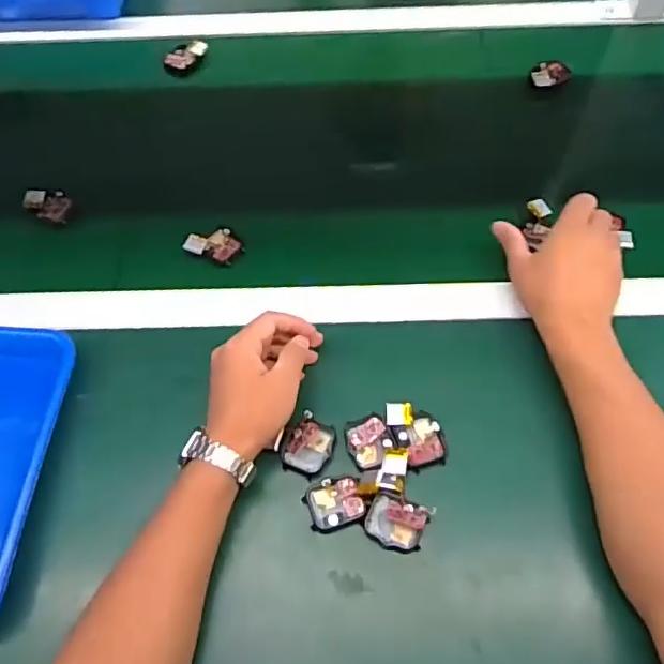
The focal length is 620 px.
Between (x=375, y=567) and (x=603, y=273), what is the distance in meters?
0.294

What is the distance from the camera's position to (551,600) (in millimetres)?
443

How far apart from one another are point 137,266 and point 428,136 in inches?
16.63

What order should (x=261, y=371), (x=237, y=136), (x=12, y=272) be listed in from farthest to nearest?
(x=237, y=136)
(x=12, y=272)
(x=261, y=371)

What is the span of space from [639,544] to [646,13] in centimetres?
65.7

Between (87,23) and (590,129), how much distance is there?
2.334 feet

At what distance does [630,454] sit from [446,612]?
0.177 metres

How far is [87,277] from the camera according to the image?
0.590m

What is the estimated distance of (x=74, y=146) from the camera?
2.167ft

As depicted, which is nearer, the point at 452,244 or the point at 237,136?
the point at 452,244

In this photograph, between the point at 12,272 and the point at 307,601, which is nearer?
the point at 307,601

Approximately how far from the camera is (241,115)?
76.8 cm

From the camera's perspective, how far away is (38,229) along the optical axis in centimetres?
62.6

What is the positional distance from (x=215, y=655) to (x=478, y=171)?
654 mm

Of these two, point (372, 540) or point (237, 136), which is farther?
point (237, 136)

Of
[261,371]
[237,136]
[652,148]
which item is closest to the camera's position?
[261,371]

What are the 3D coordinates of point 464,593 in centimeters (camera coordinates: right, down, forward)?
(9.7, 19.2, 45.1)

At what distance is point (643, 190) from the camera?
0.923 meters

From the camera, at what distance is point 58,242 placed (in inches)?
24.39

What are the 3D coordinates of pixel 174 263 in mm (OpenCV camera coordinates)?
(-153, -66, 595)

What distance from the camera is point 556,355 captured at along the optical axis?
19.76 inches

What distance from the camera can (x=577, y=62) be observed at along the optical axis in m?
0.854

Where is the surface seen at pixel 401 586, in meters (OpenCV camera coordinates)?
(0.051, 0.189, 0.457)
